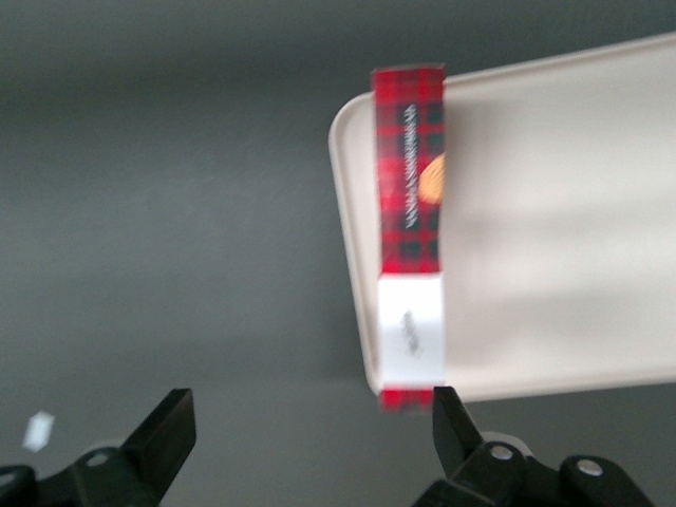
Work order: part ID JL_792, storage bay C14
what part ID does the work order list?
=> The work order lists part ID JL_792.
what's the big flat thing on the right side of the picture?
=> an off-white tray
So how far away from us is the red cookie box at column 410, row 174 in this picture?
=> 252 millimetres.
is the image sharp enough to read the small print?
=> No, it's blurry and the small lettering can't be read clearly.
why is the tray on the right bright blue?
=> It isn't blue, the tray is off-white.
